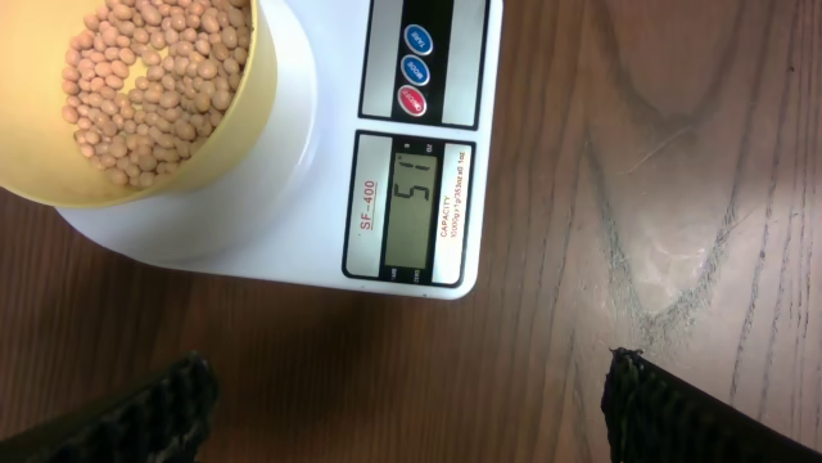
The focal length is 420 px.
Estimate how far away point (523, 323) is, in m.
0.20
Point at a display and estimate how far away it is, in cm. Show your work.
Position in the image: (415, 166)
Opposite edges: (405, 266), (417, 155)
Size in the image = sqrt((417 - 405)^2 + (266 - 155)^2) = 112 px
Real size: about 5.2 cm
Depth = focal length * real size / size in the image = 420 * 5.2 / 112 = 19.5 cm
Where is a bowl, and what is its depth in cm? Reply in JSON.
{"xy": [46, 172], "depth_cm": 16.1}
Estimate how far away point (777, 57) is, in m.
0.20
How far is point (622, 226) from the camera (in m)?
0.20
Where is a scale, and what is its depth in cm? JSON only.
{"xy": [343, 211], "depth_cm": 19.4}
